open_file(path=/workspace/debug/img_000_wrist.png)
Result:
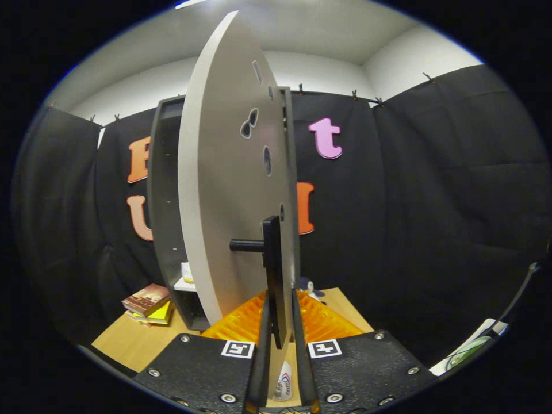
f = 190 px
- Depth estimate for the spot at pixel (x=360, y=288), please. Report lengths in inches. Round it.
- 30 inches
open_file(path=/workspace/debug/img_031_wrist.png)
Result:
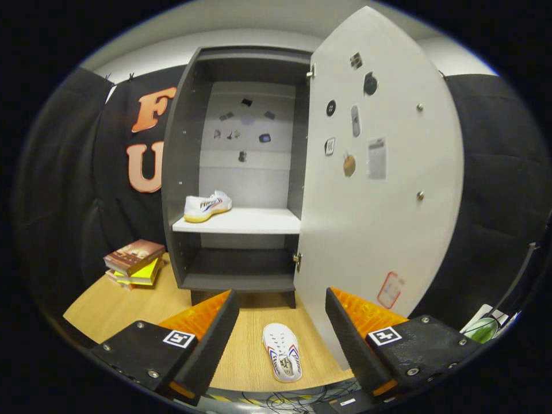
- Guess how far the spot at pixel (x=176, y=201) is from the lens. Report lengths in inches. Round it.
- 13 inches
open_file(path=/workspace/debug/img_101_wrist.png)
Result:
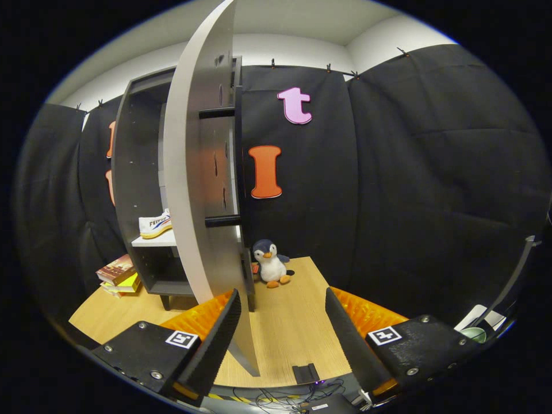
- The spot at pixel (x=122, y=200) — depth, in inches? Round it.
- 16 inches
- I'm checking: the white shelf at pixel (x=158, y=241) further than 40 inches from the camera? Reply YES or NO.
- NO
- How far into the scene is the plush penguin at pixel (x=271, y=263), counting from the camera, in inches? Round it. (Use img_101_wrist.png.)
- 30 inches
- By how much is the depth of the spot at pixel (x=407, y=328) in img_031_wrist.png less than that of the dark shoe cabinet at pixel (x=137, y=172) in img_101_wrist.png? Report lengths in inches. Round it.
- 17 inches
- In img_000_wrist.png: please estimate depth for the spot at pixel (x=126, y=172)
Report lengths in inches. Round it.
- 27 inches
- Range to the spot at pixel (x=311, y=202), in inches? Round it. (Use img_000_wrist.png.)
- 28 inches
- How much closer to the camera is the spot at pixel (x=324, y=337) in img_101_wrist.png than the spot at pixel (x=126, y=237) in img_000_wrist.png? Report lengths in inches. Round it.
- 11 inches
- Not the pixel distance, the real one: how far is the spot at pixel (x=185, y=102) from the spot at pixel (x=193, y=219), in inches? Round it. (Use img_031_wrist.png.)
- 11 inches
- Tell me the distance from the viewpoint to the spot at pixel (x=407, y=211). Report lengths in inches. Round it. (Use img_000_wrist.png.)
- 29 inches
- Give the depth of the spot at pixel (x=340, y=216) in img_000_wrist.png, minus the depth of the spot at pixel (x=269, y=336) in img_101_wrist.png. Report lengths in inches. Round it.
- 11 inches
